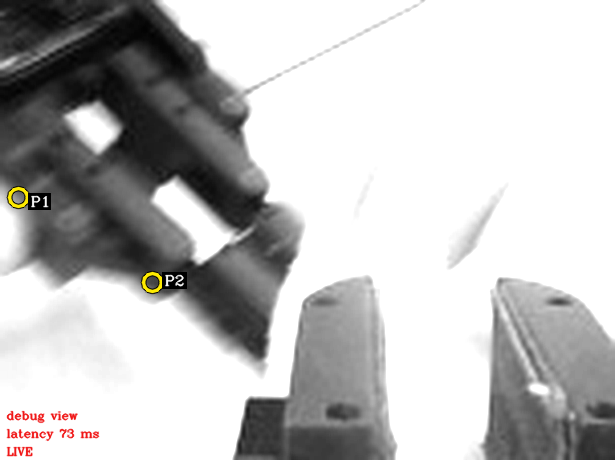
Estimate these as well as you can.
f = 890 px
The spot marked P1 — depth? approximately 19.2 cm
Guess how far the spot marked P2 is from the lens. approximately 20.0 cm
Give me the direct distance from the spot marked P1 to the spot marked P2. approximately 3.3 cm
